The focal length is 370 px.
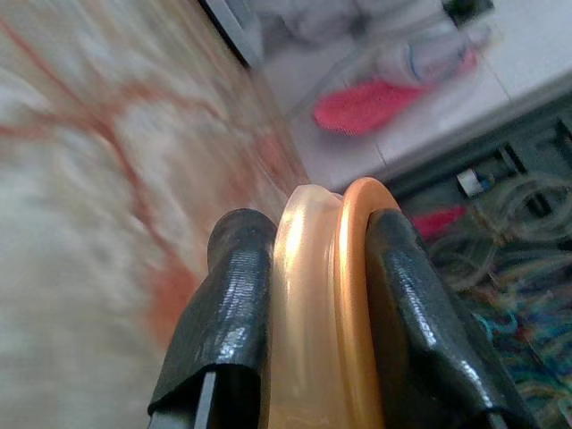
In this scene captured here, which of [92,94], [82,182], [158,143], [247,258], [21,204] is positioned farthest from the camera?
[158,143]

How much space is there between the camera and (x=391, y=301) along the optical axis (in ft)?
0.21

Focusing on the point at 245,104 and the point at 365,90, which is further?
the point at 365,90

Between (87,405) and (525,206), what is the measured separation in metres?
0.88

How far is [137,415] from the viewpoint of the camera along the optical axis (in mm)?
166

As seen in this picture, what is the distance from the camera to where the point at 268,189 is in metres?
0.48

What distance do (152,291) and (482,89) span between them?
2.759 feet

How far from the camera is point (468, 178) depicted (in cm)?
85.6

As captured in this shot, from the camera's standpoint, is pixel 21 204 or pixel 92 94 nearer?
pixel 21 204

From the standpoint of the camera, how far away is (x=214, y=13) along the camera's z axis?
58.0 cm

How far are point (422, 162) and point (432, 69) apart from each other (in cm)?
21.0

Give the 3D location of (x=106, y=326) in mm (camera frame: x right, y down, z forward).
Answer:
(-87, 54, 174)

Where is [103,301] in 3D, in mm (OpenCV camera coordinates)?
(-91, 43, 177)

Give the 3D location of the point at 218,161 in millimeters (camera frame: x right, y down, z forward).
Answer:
(-72, -55, 371)

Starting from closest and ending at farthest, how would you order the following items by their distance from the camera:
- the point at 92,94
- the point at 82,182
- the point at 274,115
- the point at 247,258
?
the point at 247,258, the point at 82,182, the point at 92,94, the point at 274,115

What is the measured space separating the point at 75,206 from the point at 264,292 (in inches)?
6.25

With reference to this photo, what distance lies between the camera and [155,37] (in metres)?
0.35

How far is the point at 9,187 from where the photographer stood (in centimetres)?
15.5

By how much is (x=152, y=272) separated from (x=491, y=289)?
2.507 ft

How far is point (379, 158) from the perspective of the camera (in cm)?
84.2

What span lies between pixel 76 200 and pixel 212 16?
1.672 feet

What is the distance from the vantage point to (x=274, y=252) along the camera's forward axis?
0.08 meters

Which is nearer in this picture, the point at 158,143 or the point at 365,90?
the point at 158,143
